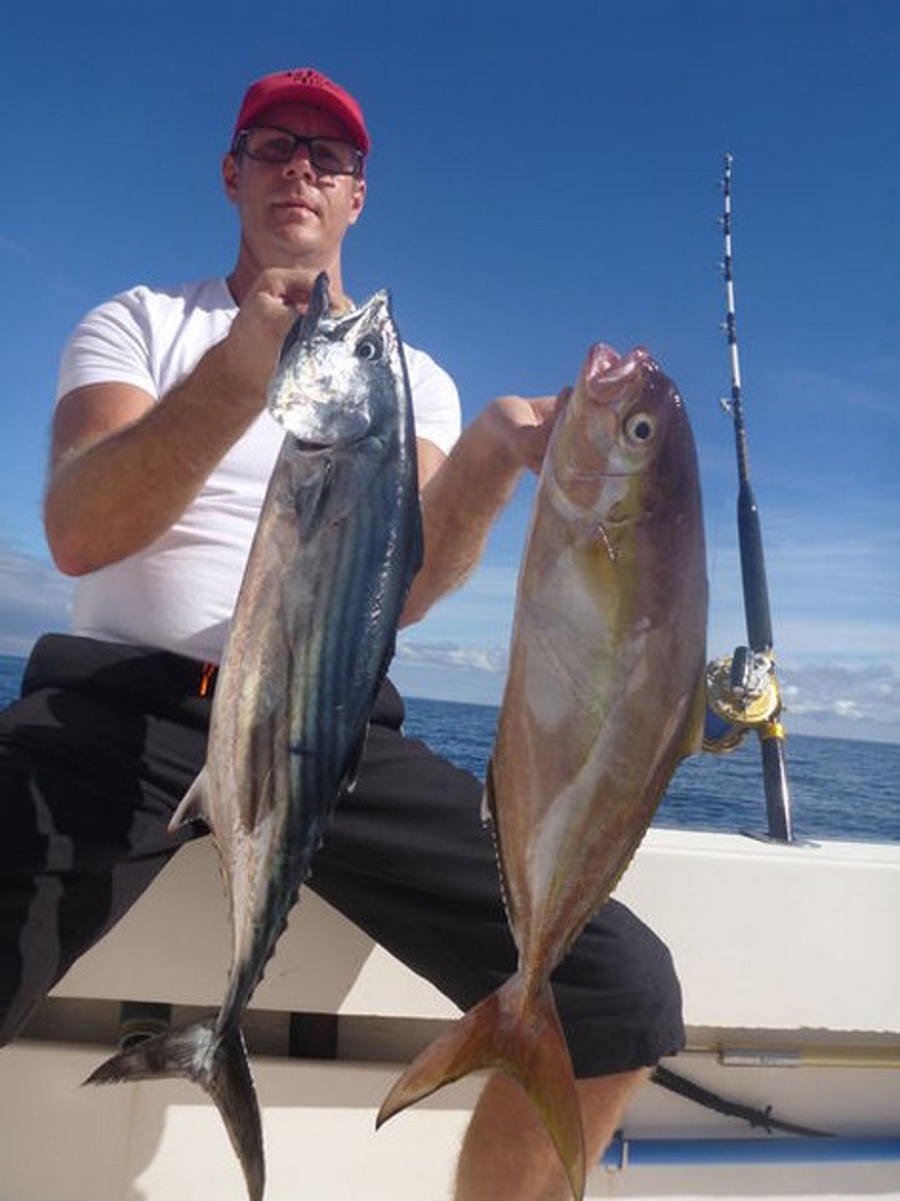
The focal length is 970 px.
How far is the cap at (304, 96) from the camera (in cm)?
122.8
